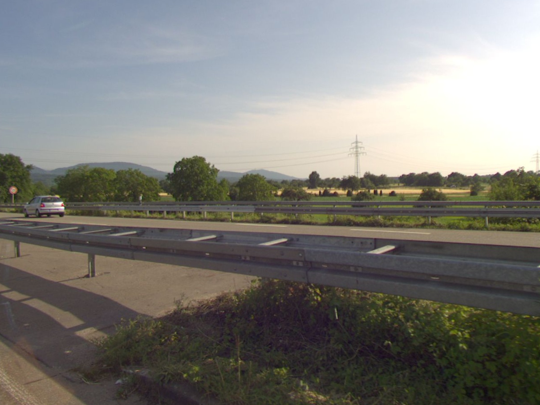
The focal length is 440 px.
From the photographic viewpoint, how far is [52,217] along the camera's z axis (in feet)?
94.8

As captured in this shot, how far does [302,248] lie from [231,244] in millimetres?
2153

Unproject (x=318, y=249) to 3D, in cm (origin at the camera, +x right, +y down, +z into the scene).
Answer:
(113, 103, 1018)

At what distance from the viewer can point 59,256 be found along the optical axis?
10458 millimetres

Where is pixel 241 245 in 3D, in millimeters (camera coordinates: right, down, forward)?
(-675, 1042, 11146)

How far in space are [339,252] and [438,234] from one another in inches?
233

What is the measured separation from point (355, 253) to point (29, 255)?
25.5 ft

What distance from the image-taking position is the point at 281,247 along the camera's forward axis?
10.7m

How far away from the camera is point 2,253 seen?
38.7 ft

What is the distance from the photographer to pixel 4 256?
1128cm

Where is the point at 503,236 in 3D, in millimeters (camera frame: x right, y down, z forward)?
(7037, 969, 12934)

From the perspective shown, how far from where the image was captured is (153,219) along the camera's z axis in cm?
2809

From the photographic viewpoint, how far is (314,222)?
21.7 metres

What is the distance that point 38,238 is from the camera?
836 cm

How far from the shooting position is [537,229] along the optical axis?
47.4 feet
